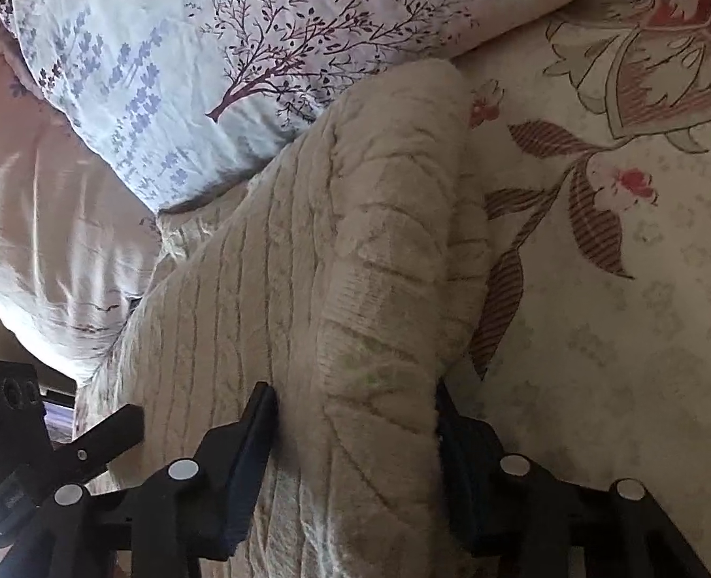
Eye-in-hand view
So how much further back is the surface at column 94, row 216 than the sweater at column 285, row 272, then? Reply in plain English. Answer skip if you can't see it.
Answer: Estimated 17.5 centimetres.
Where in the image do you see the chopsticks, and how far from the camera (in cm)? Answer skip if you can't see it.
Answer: skip
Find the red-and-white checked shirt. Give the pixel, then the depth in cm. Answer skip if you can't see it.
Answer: skip
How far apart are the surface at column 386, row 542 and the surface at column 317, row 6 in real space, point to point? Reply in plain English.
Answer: It comes to 16.9 centimetres.
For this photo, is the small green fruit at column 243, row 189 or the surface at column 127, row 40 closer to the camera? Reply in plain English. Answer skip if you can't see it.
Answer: skip
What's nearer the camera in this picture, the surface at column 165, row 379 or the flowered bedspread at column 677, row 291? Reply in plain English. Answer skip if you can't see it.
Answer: The nearer one is the flowered bedspread at column 677, row 291.
